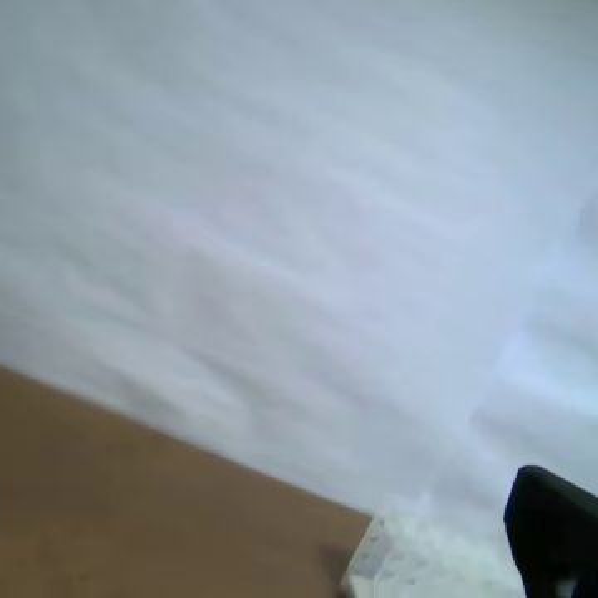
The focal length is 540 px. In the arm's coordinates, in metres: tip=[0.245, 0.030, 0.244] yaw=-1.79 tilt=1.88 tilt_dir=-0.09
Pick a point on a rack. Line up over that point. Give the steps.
Rack: at (416, 550)
Spot straight below the gripper: below the picture
Offset right in the picture ~ 0.207 m
Offset up in the picture ~ 0.347 m
Picture right, in the arm's axes = (cos(yaw), sin(yaw)) = (cos(-1.79), sin(-1.79)) = (-0.217, -0.976)
Picture up, in the arm's axes = (-sin(yaw), cos(yaw)) = (0.976, -0.217)
Move = offset right * picture right + offset up * picture up = 0.207 * (-0.217, -0.976) + 0.347 * (0.976, -0.217) = (0.294, -0.277) m
New position = tip + move = (0.245, 0.030) + (0.294, -0.277) = (0.539, -0.247) m
Distance to move = sqrt(0.294**2 + (-0.277)**2) = 0.404 m
Lined up to begin with (within 0.02 m)? 0.404 >= 0.02, so no
